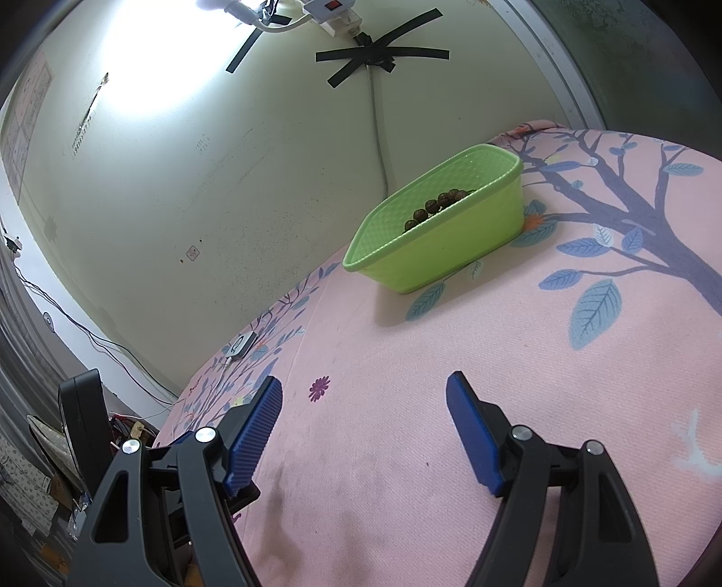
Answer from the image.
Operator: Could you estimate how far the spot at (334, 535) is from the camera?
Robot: About 11.5 cm.
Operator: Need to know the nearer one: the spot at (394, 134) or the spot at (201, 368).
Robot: The spot at (394, 134).
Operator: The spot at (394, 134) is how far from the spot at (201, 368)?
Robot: About 75.3 cm.
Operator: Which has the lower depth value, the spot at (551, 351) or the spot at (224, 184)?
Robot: The spot at (551, 351).
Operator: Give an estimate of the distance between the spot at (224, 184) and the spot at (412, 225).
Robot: About 35.6 cm.
